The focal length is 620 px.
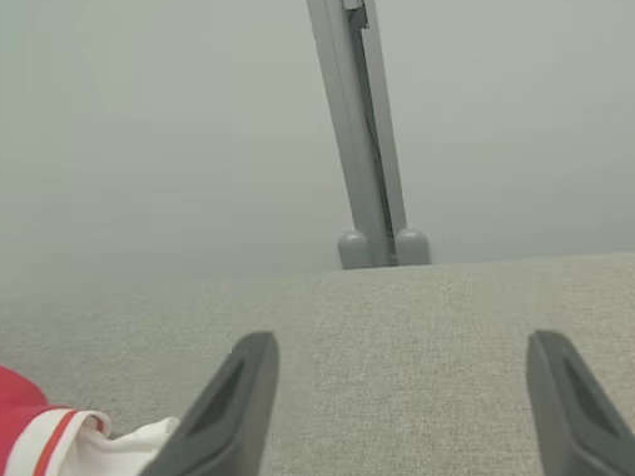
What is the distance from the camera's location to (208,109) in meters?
0.73

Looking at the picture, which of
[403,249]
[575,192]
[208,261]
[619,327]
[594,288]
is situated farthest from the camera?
[208,261]

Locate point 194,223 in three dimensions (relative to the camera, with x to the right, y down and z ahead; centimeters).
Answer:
(-15.4, -1.6, 81.0)

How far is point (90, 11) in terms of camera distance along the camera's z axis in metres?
0.71

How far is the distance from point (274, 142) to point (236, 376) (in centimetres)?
65.4

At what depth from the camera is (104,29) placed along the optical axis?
713 millimetres

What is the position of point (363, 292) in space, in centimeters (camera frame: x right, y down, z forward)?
(2.9, 3.6, 39.7)

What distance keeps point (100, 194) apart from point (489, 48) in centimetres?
50.3

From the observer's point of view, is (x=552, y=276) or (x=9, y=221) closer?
(x=552, y=276)

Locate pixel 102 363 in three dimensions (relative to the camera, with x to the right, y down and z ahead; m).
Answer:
(-0.126, 0.075, 0.373)

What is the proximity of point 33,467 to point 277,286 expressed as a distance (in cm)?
21.8

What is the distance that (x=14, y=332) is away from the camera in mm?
444

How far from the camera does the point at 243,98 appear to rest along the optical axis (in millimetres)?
715

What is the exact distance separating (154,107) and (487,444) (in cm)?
60.5

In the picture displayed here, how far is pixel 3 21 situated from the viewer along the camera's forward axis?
2.410ft

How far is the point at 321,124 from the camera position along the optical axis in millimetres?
710

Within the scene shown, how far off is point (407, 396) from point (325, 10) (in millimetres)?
478

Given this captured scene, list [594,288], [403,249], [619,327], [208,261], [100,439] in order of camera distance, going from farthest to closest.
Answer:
1. [208,261]
2. [403,249]
3. [594,288]
4. [619,327]
5. [100,439]

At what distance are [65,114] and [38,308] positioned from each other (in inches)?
14.38

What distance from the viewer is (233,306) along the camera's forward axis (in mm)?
415

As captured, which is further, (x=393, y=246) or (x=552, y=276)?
(x=393, y=246)

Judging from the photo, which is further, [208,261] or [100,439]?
[208,261]

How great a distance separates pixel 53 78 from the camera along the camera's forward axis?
75.5cm
